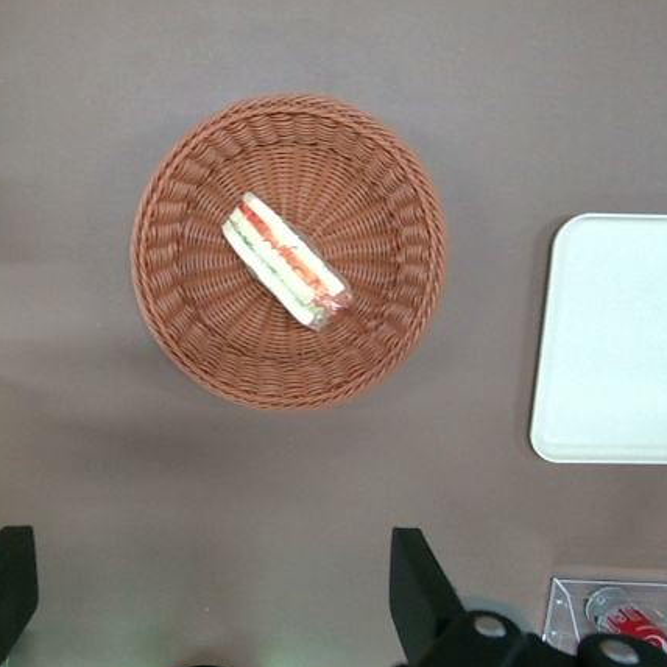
Operator: Seen through the back of a slide of this image, which side holds the tray at column 649, row 337, right or left? Return JSON.
Robot: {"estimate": "left"}
Operator: To back away from the basket at column 214, row 337, should the gripper move toward the right or left side of the image? Return JSON.
Robot: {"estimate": "right"}
Operator: If a camera's view just spans the basket at column 214, row 337, would the sandwich at that same distance fit inside it too? Return JSON.
Robot: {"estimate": "yes"}
Operator: If an opening were sized for the basket at column 214, row 337 but the sandwich needed to pass through, would it be too narrow or too wide? Return JSON.
Robot: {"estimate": "too wide"}
